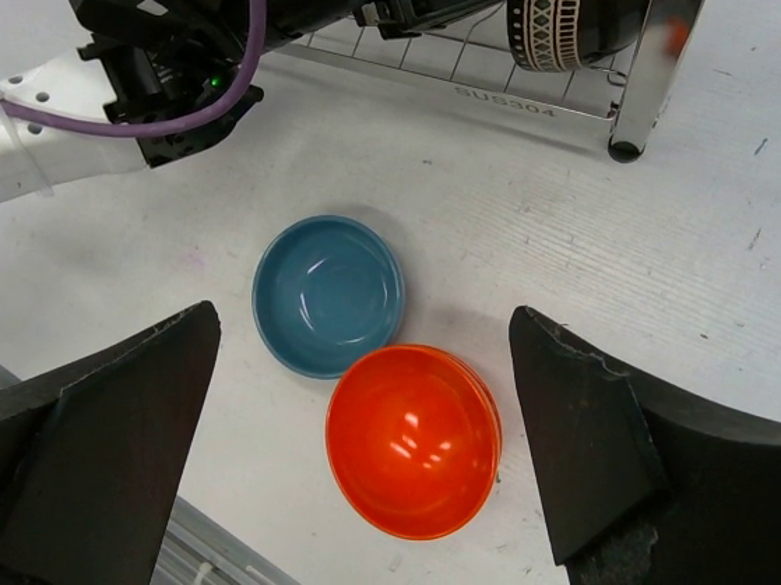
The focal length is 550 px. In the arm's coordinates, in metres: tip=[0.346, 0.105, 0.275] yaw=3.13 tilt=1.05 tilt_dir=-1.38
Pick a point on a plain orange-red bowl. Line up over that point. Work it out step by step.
Plain orange-red bowl: at (411, 425)
Spot straight below the gripper: (495, 327)
Gap right in the image ≈ -0.046 m
Gap up in the image ≈ -0.063 m
Image right, in the arm's axes = (cos(yaw), sin(yaw)) = (cos(3.13), sin(3.13)) = (-1.000, 0.012)
Image up, in the arm's axes = (-sin(yaw), cos(yaw)) = (-0.012, -1.000)
Move = gap right × image right + gap up × image up = -0.046 × (-1.000, 0.012) + (-0.063) × (-0.012, -1.000) = (0.047, 0.062) m
Goal = tip + move = (0.346, 0.105) + (0.047, 0.062) = (0.393, 0.167) m
Length of the move = √(0.047² + 0.062²) = 0.078 m
Lined up already (within 0.02 m)? 0.078 ≥ 0.02, so no
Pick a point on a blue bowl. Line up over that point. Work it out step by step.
Blue bowl: at (327, 291)
Spot straight below the gripper: (495, 327)
Gap right in the image ≈ -0.129 m
Gap up in the image ≈ 0.028 m
Image right, in the arm's axes = (cos(yaw), sin(yaw)) = (cos(3.13), sin(3.13)) = (-1.000, 0.012)
Image up, in the arm's axes = (-sin(yaw), cos(yaw)) = (-0.012, -1.000)
Move = gap right × image right + gap up × image up = -0.129 × (-1.000, 0.012) + 0.028 × (-0.012, -1.000) = (0.129, -0.030) m
Goal = tip + move = (0.346, 0.105) + (0.129, -0.030) = (0.475, 0.075) m
Length of the move = √(0.129² + (-0.030)²) = 0.132 m
Lined up already (within 0.02 m)? 0.132 ≥ 0.02, so no
